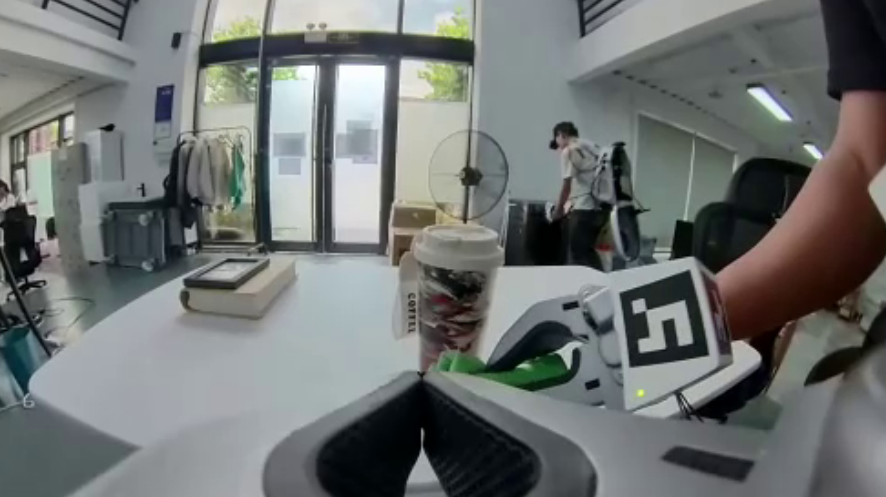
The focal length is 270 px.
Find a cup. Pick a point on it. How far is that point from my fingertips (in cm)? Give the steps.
Where the fingertips would meet: at (435, 361), depth ~ 11.0 cm
Cup: at (460, 257), depth ~ 24.1 cm
Ahead = object depth - fingertip depth = 24.1 - 11.0 = 13.1 cm
Right of the fingertips ~ 3.0 cm
Down from the fingertips ~ -3.4 cm
Distance = sqrt(ahead**2 + right**2 + down**2) = sqrt(13.1**2 + 3.0**2 + (-3.4)**2) = 13.9 cm
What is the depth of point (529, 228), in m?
2.49
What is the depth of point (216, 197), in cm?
266.8
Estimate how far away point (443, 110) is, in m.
3.23
